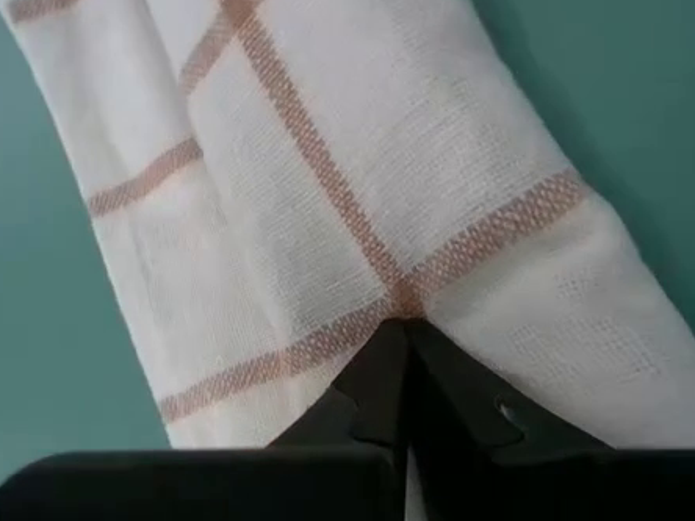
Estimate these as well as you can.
Prompt: what is distance of point [41, 406] to the camera
1. 186 mm
2. 312 mm
Response: 1.

Prompt: Checking: how far is point [237, 63] from my camera right now?
1. 1087 mm
2. 504 mm
3. 233 mm
4. 108 mm
Response: 4.

Prompt: Depth of point [478, 404] from the viewer?
1. 69 mm
2. 105 mm
Response: 1.

Prompt: How far off is point [558, 277] from whoever took this picture?
1. 413 mm
2. 189 mm
3. 87 mm
Response: 3.

Prompt: How far off is point [398, 357] from whoever took this picture?
1. 15 mm
2. 27 mm
3. 86 mm
4. 48 mm
Response: 3.

Prompt: Depth estimate for point [462, 160], please.
1. 89 mm
2. 179 mm
3. 361 mm
4. 44 mm
Response: 1.

Prompt: Can you estimate how far point [478, 404] is from point [462, 160]?
1. 42 mm
2. 86 mm
Response: 1.

Prompt: Estimate the distance between the camera and point [579, 124].
1. 183 mm
2. 348 mm
3. 96 mm
Response: 3.

